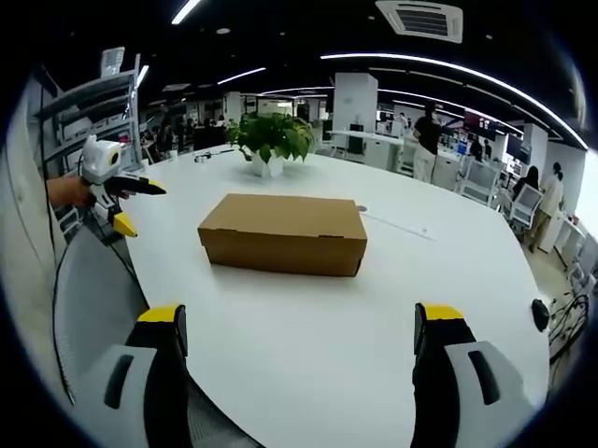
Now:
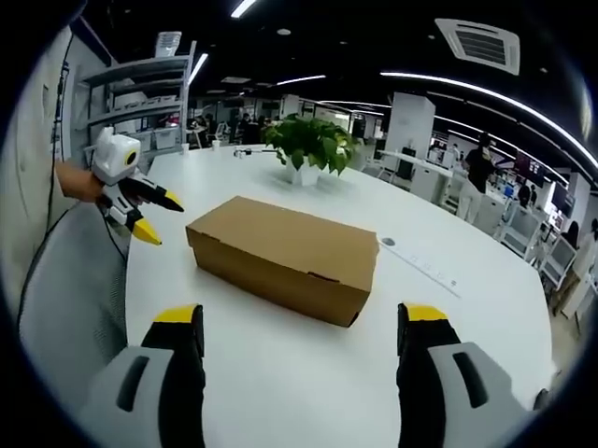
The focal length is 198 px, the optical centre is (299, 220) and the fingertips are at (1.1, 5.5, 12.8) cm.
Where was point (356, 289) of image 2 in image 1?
[356, 239]
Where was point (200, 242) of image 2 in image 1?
[213, 238]
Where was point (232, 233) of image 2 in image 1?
[243, 223]
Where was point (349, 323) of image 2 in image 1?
[355, 271]
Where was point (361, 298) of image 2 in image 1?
[361, 246]
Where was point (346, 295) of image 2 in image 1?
[349, 248]
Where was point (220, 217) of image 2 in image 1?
[225, 212]
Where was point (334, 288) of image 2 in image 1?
[339, 244]
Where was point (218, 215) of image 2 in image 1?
[221, 211]
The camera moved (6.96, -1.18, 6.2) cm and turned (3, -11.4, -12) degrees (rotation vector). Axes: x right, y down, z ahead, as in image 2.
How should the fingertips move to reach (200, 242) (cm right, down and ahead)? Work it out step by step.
Same point in image 1: (213, 238)
Lens distortion: too large to triangulate
Depth ≈ 29.0 cm
Right of the camera ≈ -16.1 cm
Down from the camera ≈ 3.5 cm
Offset = (right, down, depth) − fingertips = (-16.1, 3.5, 29.0) − (1.1, 5.5, 12.8) = (-17.2, -2.0, 16.2) cm
Between the fingers? no
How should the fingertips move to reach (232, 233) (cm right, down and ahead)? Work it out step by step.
Same point in image 1: (243, 223)
Lens distortion: small
With the camera's turn undone = (243, 223) rotated by (-3, 11.4, 12) degrees = (283, 226)
Shift in x = 283 − 232 = 51 px
Pixels from centre = 283 − 299 = -16 px
Depth = (focal length × move right − pixels from centre × move ahead) ÷ shift = (198 × 6.96 − (-16) × 6.2) ÷ 51 = (1378.08 − (-99.2)) ÷ 51 = 1477.28 ÷ 51 = 29.0 cm
Right of the camera ≈ -10.4 cm
Down from the camera ≈ 2.0 cm
Offset = (right, down, depth) − fingertips = (-10.4, 2.0, 29.0) − (1.1, 5.5, 12.8) = (-11.5, -3.5, 16.2) cm
Between the fingers? no
